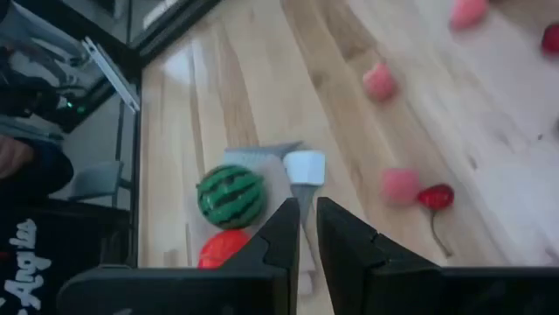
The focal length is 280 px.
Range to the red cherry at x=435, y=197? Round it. 8 inches.
